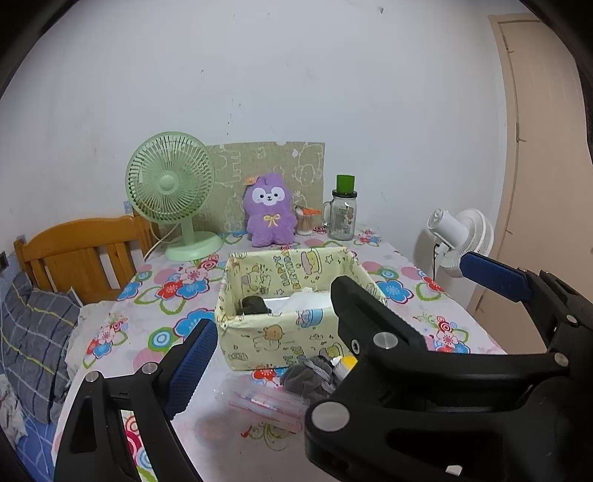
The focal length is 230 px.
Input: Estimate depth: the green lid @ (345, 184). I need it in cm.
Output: 59.0cm.
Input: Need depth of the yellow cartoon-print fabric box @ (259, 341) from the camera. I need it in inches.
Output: 9.2in.
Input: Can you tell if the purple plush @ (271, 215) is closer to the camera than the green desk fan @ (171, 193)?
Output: No.
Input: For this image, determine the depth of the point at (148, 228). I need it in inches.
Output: 23.7in.
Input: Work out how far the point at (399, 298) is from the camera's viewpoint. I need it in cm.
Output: 40.3cm.
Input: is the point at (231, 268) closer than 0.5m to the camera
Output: Yes.
